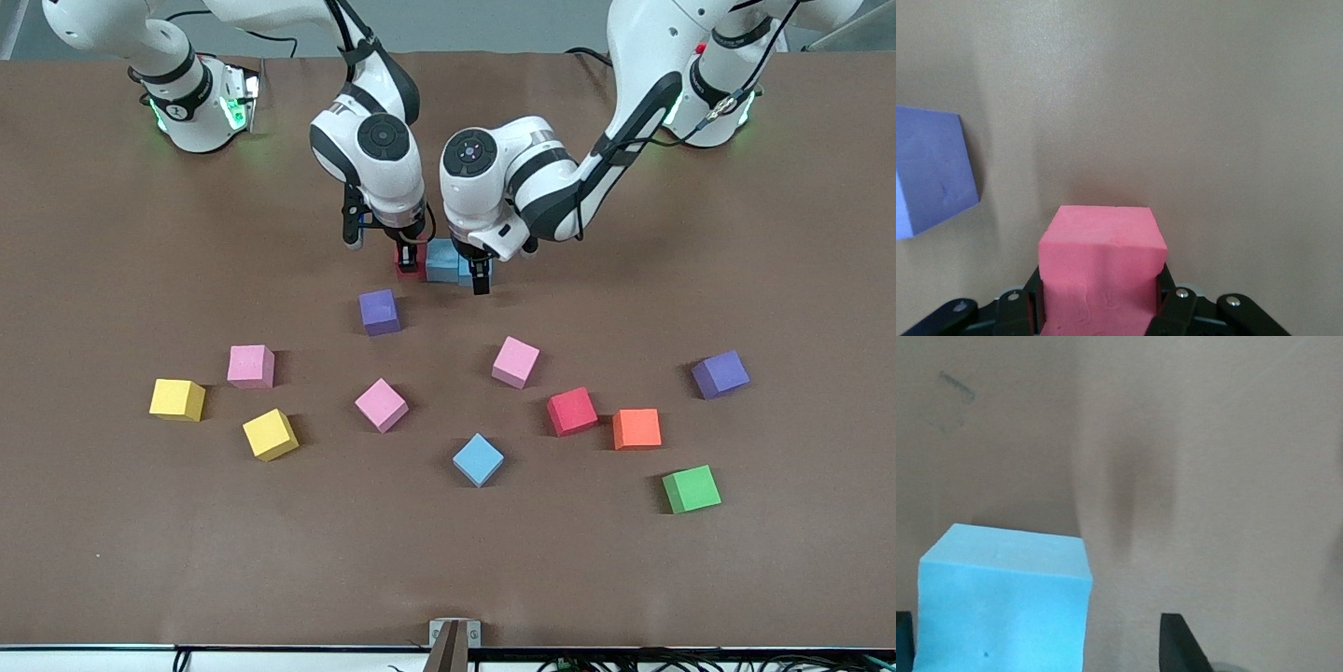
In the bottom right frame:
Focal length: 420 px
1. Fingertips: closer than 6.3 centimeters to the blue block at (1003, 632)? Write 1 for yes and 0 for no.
1
